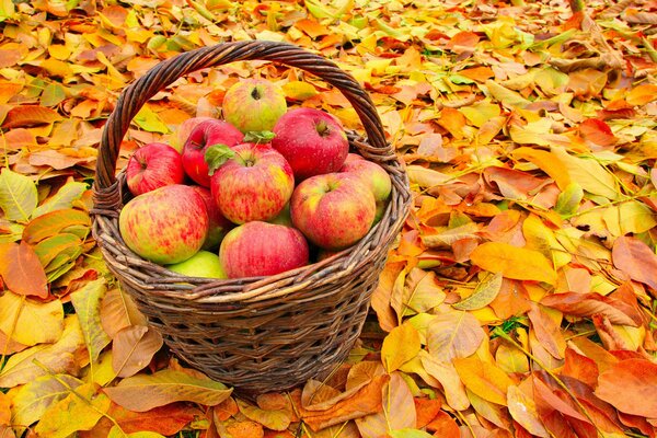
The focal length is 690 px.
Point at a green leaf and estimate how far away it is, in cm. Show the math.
Pixel: (165, 390)
Edge pixels: (105, 392), (231, 389)
Span in pixels = √((231 - 105)² + (392 - 389)²) = 126 px
True span ≈ 11.8 cm
Depth = focal length · true span / span in pixels = 690 · 11.8 / 126 = 64.6 cm
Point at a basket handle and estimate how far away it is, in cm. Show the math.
Pixel: (219, 58)
Edge pixels: (110, 115), (348, 73)
Span in pixels = √((348 - 110)² + (115 - 73)²) = 242 px
True span ≈ 20.9 cm
Depth = focal length · true span / span in pixels = 690 · 20.9 / 242 = 59.6 cm
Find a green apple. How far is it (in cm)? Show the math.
Pixel: (200, 266)
Edge pixels: (166, 266), (220, 266)
Span in pixels = 220 - 166 = 54 px
True span ≈ 4.8 cm
Depth = focal length · true span / span in pixels = 690 · 4.8 / 54 = 61.3 cm
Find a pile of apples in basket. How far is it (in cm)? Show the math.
Pixel: (251, 191)
Edge pixels: (122, 210), (382, 169)
Span in pixels = √((382 - 122)² + (210 - 169)²) = 263 px
True span ≈ 24.0 cm
Depth = focal length · true span / span in pixels = 690 · 24.0 / 263 = 63.0 cm
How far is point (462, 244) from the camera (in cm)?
78.8
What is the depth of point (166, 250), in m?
0.602
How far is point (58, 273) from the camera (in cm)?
77.9
